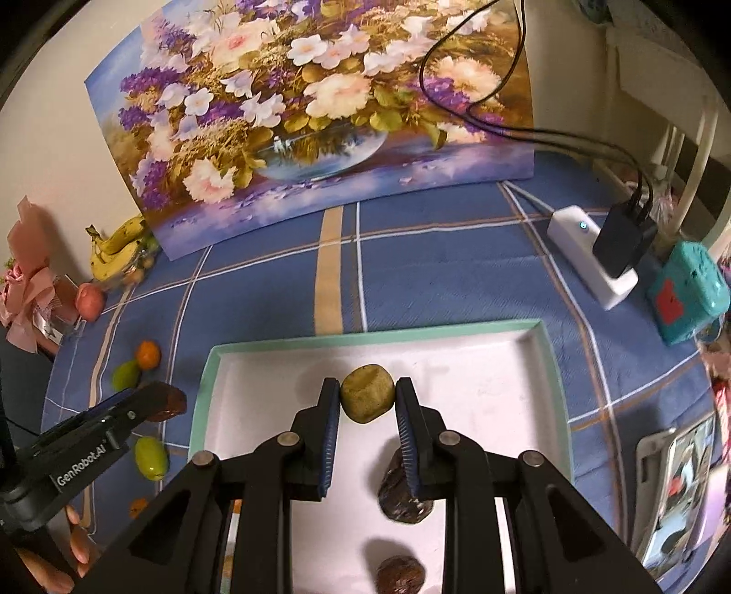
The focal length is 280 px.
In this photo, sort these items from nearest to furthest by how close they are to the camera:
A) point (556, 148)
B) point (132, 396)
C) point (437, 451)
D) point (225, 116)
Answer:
point (437, 451)
point (132, 396)
point (225, 116)
point (556, 148)

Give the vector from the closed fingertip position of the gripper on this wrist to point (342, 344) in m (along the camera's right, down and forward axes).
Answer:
(-0.019, -0.012, 0.094)

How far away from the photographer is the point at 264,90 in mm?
232

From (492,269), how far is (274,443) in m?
0.246

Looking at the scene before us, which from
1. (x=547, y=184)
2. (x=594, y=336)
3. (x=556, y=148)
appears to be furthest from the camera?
(x=556, y=148)

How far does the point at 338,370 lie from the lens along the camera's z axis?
232 mm

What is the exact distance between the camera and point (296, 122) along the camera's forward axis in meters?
0.266

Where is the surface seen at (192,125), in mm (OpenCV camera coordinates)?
(-221, -241, 248)

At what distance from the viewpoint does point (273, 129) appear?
27.0 centimetres

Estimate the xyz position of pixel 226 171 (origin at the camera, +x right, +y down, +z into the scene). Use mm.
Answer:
(-182, -187, 303)

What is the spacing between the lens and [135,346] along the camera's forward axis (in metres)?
0.311

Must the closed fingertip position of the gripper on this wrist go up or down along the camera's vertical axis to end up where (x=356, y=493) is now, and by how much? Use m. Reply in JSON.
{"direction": "down", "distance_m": 0.096}

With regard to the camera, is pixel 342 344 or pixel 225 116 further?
pixel 225 116

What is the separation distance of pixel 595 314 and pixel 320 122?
35.8 cm

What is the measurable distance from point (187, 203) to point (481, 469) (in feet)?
1.458

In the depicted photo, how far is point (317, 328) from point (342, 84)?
270 mm

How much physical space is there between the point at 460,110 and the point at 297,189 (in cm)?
22.9

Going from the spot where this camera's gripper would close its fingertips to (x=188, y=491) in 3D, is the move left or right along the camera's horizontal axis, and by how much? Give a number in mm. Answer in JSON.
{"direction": "left", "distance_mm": 45}

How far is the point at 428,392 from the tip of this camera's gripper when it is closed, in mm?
94

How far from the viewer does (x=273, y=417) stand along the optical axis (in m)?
0.221

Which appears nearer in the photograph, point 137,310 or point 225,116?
point 225,116

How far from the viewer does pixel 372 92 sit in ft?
0.796

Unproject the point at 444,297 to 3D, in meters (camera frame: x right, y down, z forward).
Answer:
(0.072, -0.015, 0.244)

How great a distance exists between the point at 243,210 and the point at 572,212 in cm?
41.4

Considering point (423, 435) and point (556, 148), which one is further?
point (556, 148)

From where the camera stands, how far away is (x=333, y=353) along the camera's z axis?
233 mm

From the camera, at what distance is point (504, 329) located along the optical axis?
197mm
